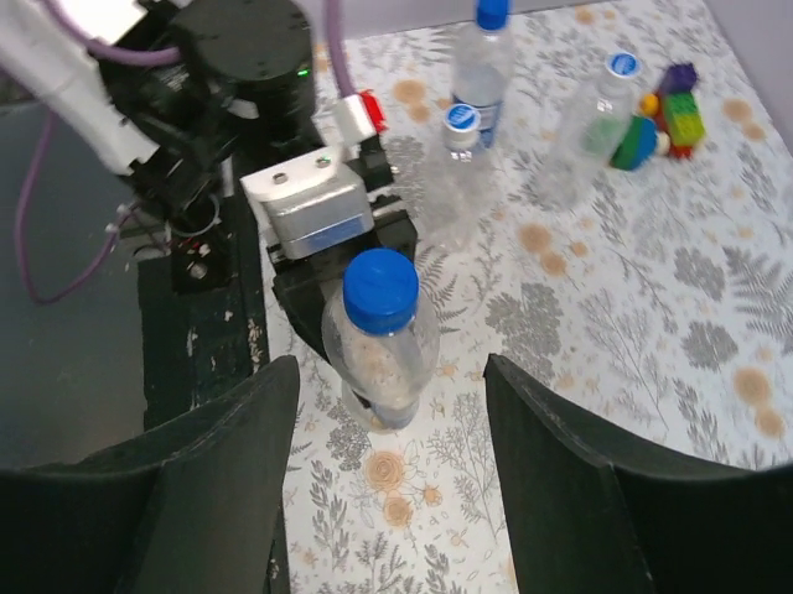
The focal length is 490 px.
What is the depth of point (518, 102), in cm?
67.5
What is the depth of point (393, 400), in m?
0.25
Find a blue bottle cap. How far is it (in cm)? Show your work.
Position in the image: (381, 279)
Endpoints: (381, 249), (381, 334)
Apparent size = 334 - 249 = 85 px
Real size ≈ 3.4 cm
Distance from the camera = focal length · real size / apparent size = 490 · 3.4 / 85 = 19.6 cm
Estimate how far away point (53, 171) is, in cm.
65.2
